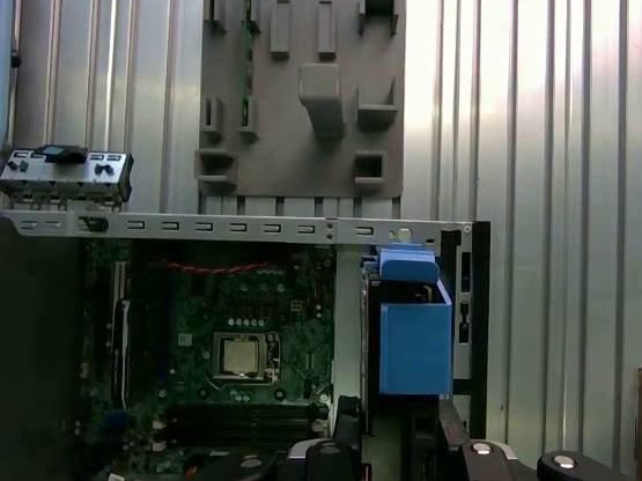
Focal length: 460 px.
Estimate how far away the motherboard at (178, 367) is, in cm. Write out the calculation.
Actual size ≈ 24.1 cm
Opposite edges: (81, 366), (331, 370)
Size in pixels = sqrt((331 - 81)^2 + (370 - 366)^2) = 250 px
Depth = focal length * actual size / size in pixels = 460 * 24.1 / 250 = 44.3 cm
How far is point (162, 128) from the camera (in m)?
0.467
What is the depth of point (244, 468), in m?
0.100
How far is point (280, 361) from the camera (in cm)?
44.5
